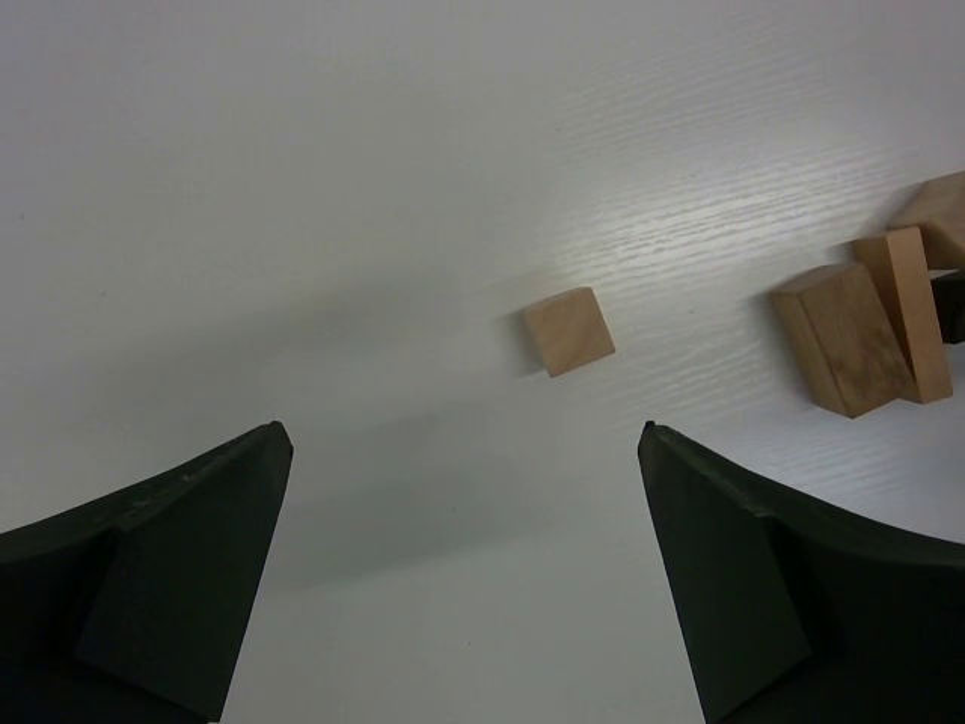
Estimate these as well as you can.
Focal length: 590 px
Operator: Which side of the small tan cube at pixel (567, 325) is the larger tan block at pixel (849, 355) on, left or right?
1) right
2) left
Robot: 1) right
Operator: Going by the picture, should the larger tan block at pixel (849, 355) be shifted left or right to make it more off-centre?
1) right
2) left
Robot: 1) right
